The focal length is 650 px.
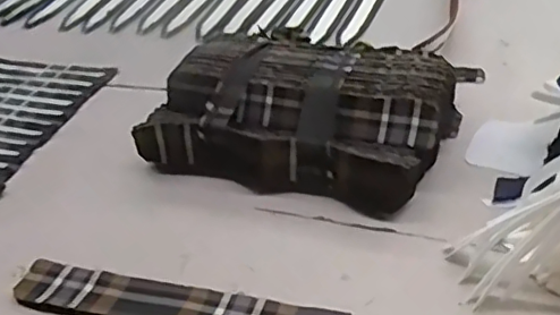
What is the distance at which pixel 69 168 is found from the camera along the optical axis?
66.8cm

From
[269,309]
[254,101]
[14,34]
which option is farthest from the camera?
[14,34]

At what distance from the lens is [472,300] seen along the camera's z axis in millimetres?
463

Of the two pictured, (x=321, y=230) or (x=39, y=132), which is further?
(x=39, y=132)

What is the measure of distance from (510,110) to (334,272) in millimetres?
304

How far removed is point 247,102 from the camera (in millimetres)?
626

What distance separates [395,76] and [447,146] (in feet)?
0.287

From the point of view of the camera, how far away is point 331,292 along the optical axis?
491mm

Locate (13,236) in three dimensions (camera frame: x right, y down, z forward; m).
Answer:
(-0.232, 0.070, 0.600)

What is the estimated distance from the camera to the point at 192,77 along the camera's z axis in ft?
2.119

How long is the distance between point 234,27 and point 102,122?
0.245 meters

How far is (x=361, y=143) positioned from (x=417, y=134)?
0.051 m

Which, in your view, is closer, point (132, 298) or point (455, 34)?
point (132, 298)

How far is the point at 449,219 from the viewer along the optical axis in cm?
53.9

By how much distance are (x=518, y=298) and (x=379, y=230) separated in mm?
130

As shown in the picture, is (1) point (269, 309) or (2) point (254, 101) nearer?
(1) point (269, 309)

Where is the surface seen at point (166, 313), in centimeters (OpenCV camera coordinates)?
(-8.4, 11.6, 49.2)

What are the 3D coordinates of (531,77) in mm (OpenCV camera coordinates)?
(286, -92, 722)

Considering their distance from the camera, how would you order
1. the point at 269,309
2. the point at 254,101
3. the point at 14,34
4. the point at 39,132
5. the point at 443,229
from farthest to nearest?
the point at 14,34
the point at 39,132
the point at 254,101
the point at 443,229
the point at 269,309

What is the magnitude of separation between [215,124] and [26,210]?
0.194 meters

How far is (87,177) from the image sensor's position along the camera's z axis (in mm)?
652

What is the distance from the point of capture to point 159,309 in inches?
19.54

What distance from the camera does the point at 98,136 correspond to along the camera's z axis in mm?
691
